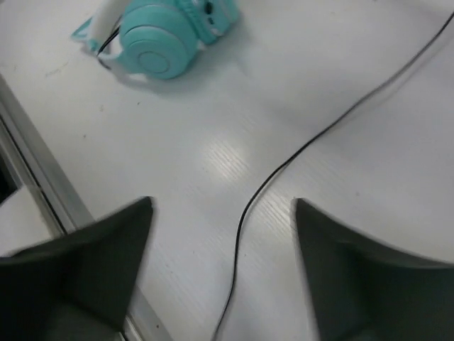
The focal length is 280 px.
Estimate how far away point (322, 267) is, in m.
0.10
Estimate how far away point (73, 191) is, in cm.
31.4
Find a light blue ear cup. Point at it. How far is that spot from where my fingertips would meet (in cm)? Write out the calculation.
Where the fingertips would meet: at (222, 204), depth ≈ 14.9 cm
Light blue ear cup: at (158, 38), depth ≈ 26.8 cm
Forward = object depth − fingertip depth = 26.8 − 14.9 = 11.9 cm
Right of the fingertips ≈ -6.6 cm
Down from the fingertips ≈ -14.4 cm
Total distance = √(forward² + right² + down²) = √(11.9² + (-6.6)² + (-14.4)²) = 19.8 cm
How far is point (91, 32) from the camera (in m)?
0.36
